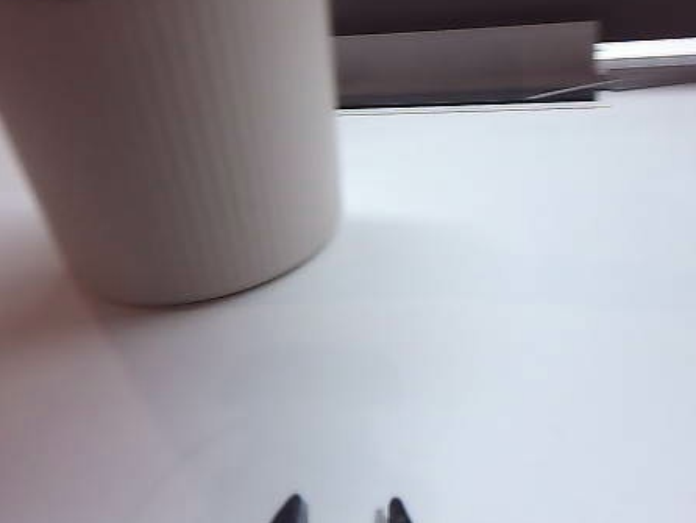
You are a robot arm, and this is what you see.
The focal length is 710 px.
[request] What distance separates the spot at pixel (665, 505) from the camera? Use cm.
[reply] Roughly 26.8 cm from the viewpoint.
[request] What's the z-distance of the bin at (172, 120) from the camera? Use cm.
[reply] Maybe 38.0 cm.
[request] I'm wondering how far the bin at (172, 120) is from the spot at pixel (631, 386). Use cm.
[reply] About 26.6 cm, straight-line.
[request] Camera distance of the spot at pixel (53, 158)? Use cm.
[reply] Somewhere near 40.0 cm.
